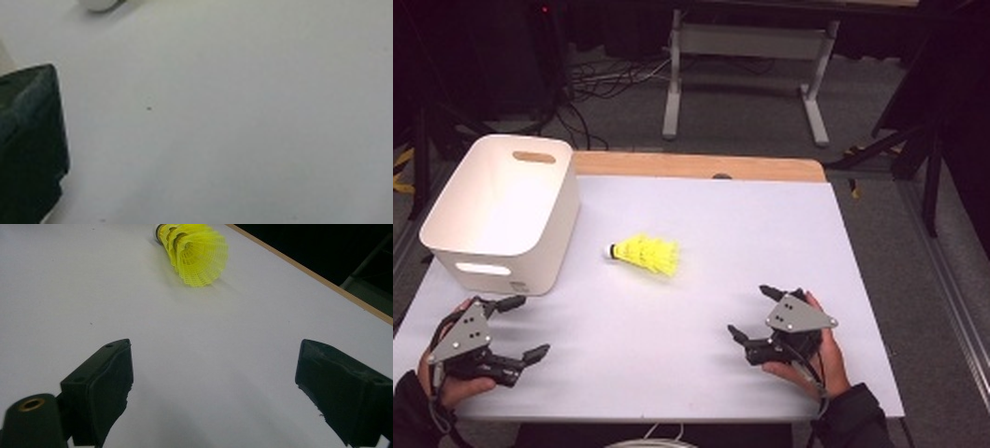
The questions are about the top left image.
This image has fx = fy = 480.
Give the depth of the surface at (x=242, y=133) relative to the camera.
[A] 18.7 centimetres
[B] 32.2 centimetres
[A] 18.7 centimetres

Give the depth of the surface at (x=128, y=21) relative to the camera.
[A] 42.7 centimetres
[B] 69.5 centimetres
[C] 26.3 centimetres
[C] 26.3 centimetres

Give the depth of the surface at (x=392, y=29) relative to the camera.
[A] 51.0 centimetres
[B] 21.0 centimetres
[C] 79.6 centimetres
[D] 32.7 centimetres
[B] 21.0 centimetres

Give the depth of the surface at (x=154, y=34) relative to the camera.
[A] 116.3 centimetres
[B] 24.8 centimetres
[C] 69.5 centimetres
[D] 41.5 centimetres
[B] 24.8 centimetres

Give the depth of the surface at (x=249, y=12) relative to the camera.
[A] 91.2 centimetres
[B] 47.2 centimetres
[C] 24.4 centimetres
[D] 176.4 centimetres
[C] 24.4 centimetres

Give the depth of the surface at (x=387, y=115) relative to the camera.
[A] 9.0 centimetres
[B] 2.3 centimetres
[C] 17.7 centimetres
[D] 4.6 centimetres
[C] 17.7 centimetres

